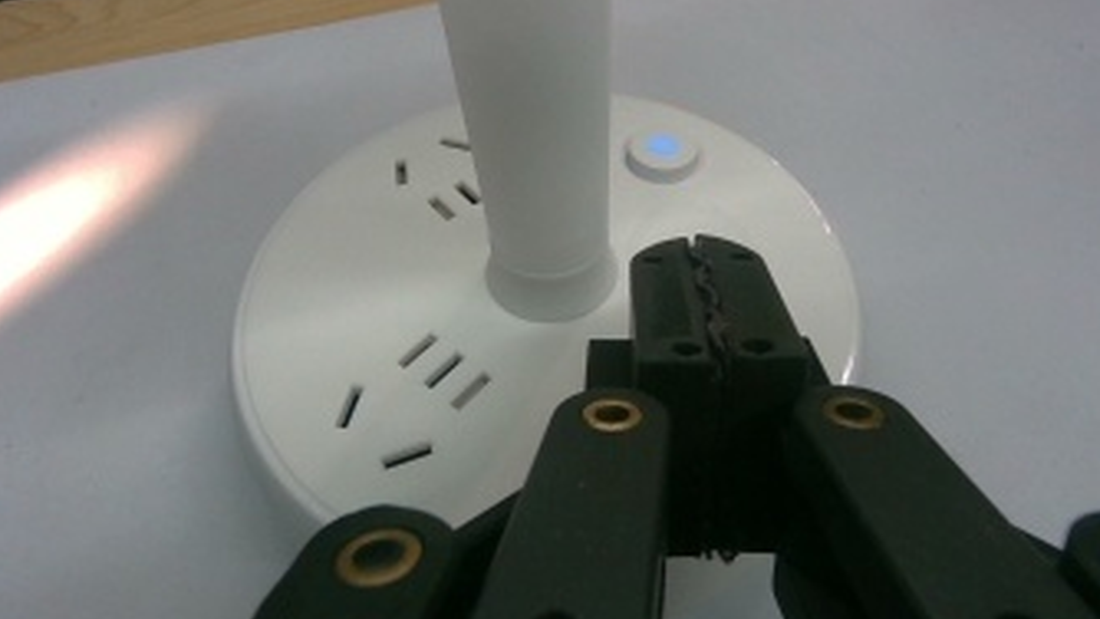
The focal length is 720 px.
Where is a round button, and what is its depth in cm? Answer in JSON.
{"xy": [663, 153], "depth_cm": 15.3}
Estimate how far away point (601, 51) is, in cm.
9.5
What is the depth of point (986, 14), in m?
0.251
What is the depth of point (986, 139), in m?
0.208
